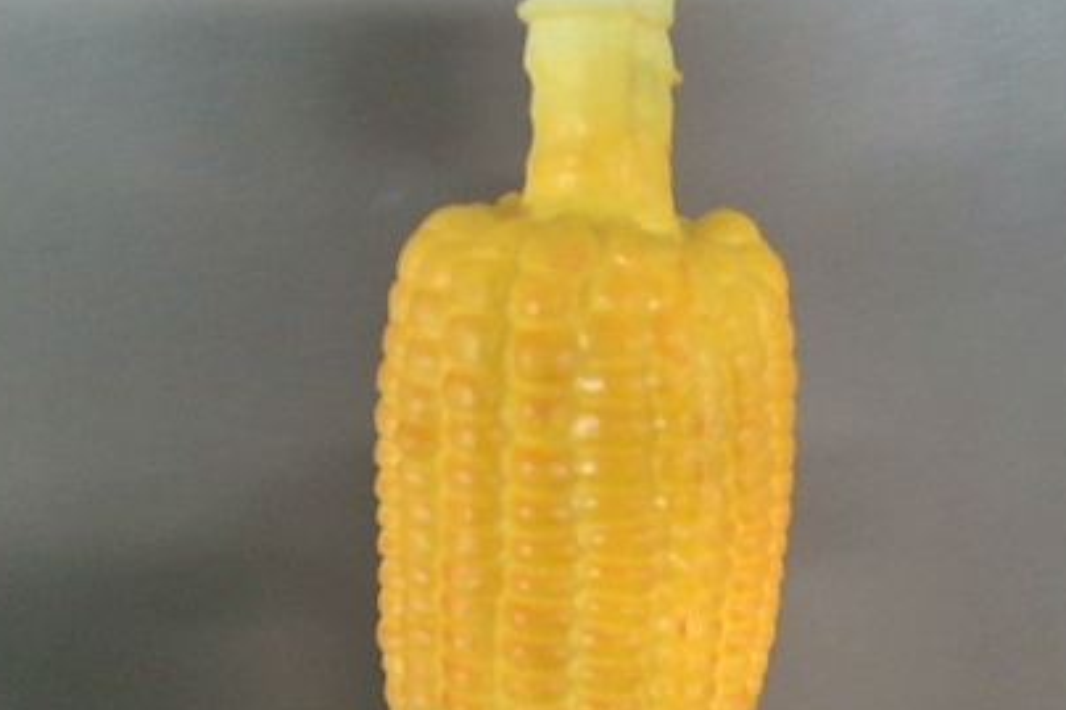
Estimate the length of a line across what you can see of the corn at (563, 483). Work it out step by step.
Physical span ≈ 4.6 cm
Endpoints: (378, 483), (790, 483)
Span in pixels = 790 − 378 = 412 px
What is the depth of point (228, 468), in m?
0.244
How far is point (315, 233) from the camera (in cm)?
22.1
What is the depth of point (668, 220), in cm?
11.5
